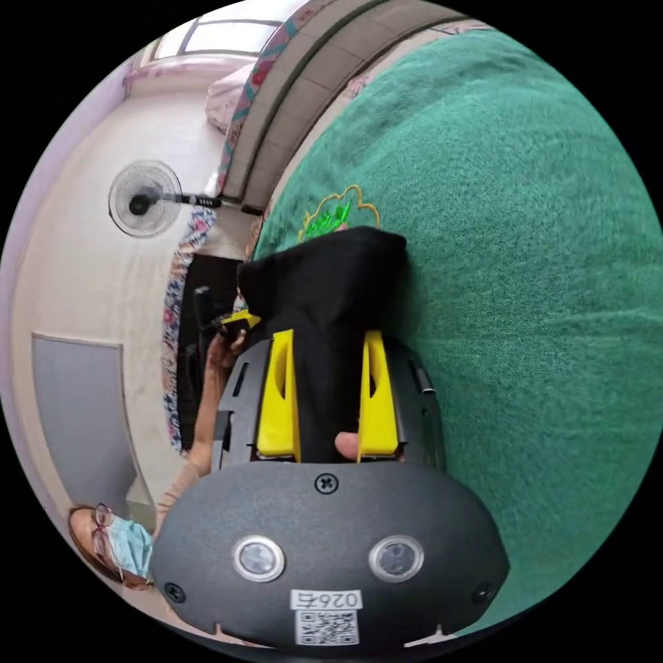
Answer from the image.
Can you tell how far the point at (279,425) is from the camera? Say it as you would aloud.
Seven centimetres

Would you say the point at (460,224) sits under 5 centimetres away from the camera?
No

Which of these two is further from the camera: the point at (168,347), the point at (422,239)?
The point at (168,347)

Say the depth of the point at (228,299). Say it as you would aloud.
One hundred thirty-six centimetres

